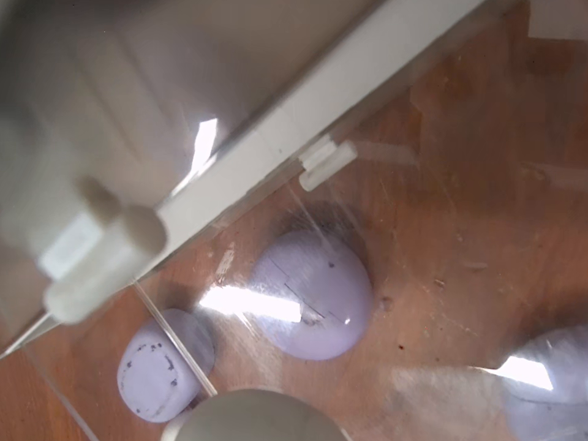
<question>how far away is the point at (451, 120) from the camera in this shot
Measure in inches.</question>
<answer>About 6 inches</answer>
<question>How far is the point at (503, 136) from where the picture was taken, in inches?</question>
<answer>About 5 inches</answer>
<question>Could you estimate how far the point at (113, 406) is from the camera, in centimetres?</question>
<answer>About 24 centimetres</answer>
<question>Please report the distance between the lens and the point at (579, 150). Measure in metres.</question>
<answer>About 0.13 metres</answer>
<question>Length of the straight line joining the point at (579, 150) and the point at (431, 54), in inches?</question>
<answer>About 2 inches</answer>
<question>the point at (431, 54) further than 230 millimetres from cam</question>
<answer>No</answer>
